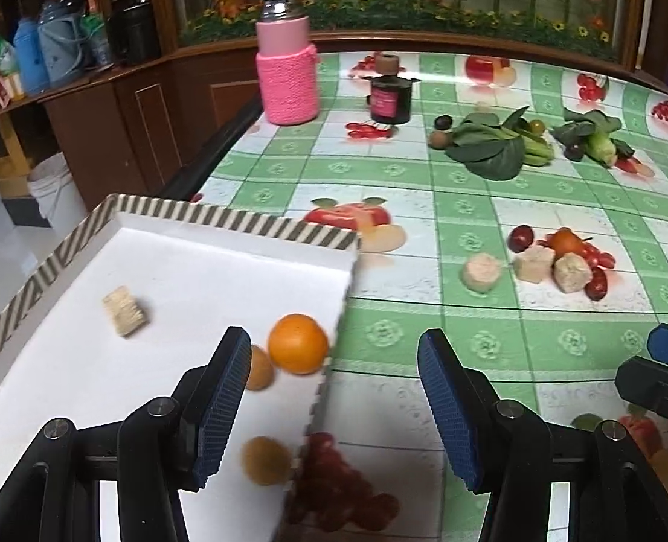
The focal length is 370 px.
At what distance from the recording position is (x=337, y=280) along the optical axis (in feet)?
0.882

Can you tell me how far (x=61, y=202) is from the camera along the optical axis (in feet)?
4.697

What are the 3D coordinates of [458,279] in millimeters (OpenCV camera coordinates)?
(93, 7, 270)

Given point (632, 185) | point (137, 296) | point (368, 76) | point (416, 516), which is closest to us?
point (416, 516)

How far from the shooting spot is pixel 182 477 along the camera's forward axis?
6.5 cm

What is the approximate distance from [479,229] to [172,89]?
136.7cm

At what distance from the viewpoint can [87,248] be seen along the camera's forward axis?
26.6 centimetres

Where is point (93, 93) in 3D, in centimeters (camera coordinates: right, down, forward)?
(-91.1, -65.5, 107.2)

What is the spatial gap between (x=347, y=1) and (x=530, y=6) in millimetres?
697

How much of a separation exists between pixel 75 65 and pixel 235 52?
0.667m

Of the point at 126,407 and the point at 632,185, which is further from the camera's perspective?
the point at 632,185

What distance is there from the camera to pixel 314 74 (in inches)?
17.75

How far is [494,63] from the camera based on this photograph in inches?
19.97

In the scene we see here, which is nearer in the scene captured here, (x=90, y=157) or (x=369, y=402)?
(x=369, y=402)

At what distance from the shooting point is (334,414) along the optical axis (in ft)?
0.658

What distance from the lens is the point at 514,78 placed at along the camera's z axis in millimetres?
512

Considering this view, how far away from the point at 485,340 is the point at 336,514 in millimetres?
144

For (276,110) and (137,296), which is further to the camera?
(276,110)

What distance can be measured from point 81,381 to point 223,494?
123 mm

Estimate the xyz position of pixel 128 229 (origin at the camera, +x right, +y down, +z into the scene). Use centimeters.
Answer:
(-18.8, -3.6, 30.4)

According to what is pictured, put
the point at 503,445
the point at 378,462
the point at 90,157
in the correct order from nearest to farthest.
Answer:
the point at 503,445, the point at 378,462, the point at 90,157

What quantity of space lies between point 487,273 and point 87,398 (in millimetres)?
285

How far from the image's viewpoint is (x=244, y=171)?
398 millimetres
